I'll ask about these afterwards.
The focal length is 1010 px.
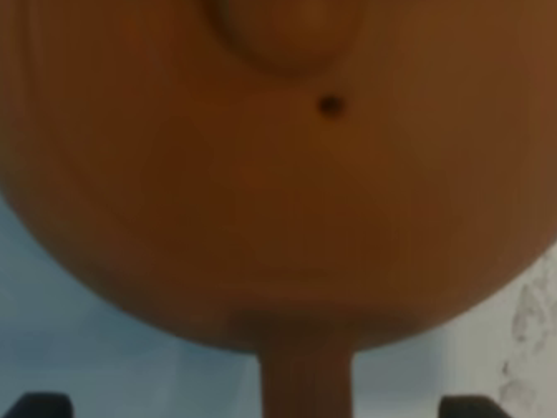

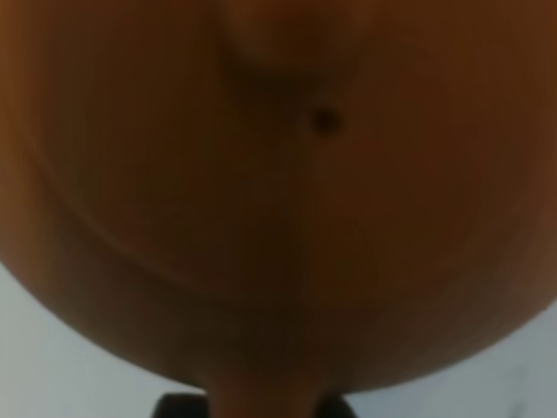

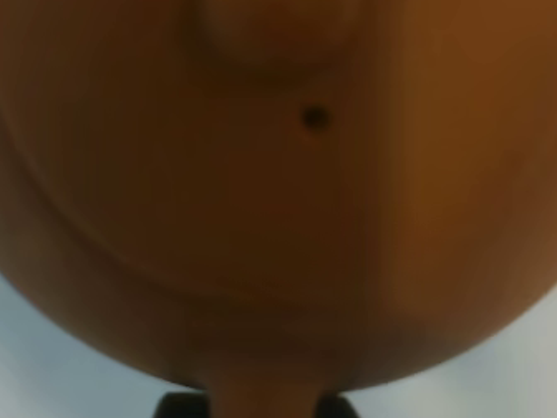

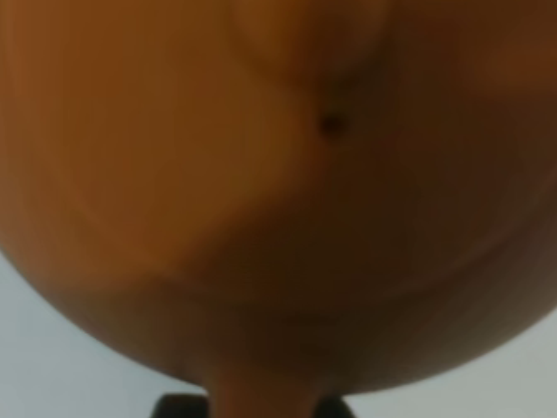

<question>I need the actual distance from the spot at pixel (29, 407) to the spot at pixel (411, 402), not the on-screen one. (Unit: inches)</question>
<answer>4.6</answer>
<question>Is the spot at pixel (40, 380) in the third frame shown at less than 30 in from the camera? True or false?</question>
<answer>True</answer>
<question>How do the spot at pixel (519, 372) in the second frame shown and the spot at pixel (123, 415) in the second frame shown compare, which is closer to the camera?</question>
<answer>spot at pixel (519, 372) in the second frame shown</answer>
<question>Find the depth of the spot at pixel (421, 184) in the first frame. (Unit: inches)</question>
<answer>4.4</answer>
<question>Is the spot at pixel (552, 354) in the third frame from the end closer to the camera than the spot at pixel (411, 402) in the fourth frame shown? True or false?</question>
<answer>True</answer>
